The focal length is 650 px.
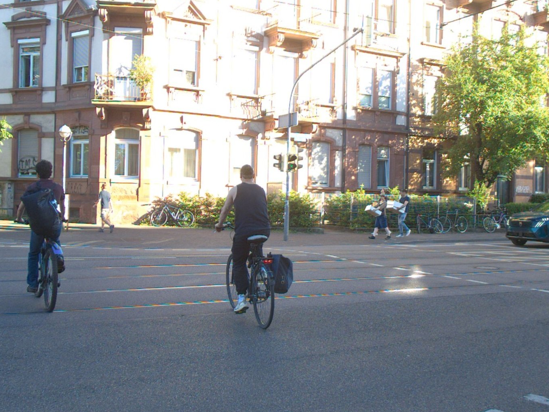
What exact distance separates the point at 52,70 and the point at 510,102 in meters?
20.2

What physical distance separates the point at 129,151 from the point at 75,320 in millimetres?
20037

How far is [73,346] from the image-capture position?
603 cm

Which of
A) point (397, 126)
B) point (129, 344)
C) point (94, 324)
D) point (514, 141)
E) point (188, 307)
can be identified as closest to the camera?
point (129, 344)

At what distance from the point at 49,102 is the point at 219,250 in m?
14.1

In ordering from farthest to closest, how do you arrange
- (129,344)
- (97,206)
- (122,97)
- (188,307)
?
1. (122,97)
2. (97,206)
3. (188,307)
4. (129,344)

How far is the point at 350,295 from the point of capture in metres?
9.85

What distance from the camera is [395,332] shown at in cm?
725

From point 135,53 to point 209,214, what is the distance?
22.7ft

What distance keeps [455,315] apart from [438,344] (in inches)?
65.2

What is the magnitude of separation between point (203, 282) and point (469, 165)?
27773mm

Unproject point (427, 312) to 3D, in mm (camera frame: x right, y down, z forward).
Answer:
(1975, 1314, 8433)

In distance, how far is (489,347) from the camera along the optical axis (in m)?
6.71

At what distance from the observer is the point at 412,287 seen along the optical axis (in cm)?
1106

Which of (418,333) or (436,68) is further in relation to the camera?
(436,68)

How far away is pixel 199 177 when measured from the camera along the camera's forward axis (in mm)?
27451

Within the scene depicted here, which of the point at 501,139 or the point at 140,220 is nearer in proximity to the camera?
the point at 140,220

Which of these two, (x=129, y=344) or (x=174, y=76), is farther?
(x=174, y=76)

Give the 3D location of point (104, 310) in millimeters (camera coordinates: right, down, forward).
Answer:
(-2093, 1224, 8006)

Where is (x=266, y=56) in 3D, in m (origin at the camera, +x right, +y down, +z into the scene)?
(-0.36, -6.35, 28.87)

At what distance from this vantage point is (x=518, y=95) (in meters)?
29.5

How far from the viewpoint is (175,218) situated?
84.8ft

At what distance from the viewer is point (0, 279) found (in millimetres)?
10612
